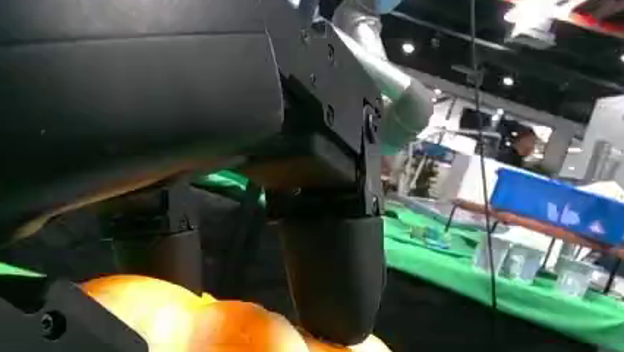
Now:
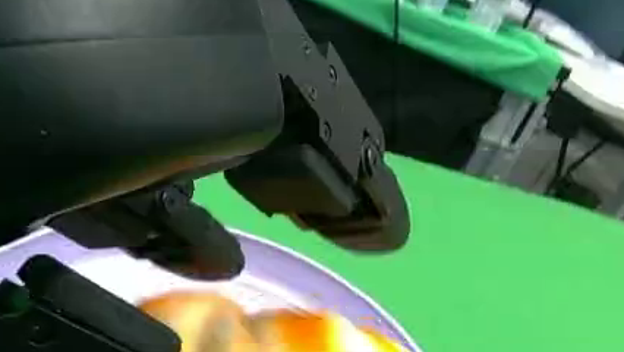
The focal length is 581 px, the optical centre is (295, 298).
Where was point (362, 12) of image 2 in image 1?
[463, 286]
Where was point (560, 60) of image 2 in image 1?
out of view
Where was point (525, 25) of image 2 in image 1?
[606, 291]
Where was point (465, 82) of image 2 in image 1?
[559, 341]
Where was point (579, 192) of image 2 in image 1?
out of view
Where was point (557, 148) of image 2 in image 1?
out of view
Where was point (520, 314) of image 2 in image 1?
out of view
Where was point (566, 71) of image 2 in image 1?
out of view
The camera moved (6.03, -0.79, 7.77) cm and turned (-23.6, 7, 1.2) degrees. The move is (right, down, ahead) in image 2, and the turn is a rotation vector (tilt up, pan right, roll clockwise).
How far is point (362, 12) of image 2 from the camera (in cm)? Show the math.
Match in image 1: (463, 286)
Lens distortion: small
Corrected for the turn = (463, 286) rotated by (23.6, -7, -1.2) degrees = (397, 30)
Disparity in x = 397 - 362 = 35 px
Pixels from centre = 397 - 295 = 102 px
Depth = (focal length * move right - pixels from centre * move ahead) / disparity = (581 * 6.03 - 102 * 7.77) / 35 = (3503.43 - 792.54) / 35 = 2710.89 / 35 = 77.5 cm
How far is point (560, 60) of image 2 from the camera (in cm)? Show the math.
Match in image 1: out of view, so can't triangulate
Depth by eye ≈ 83.8 cm
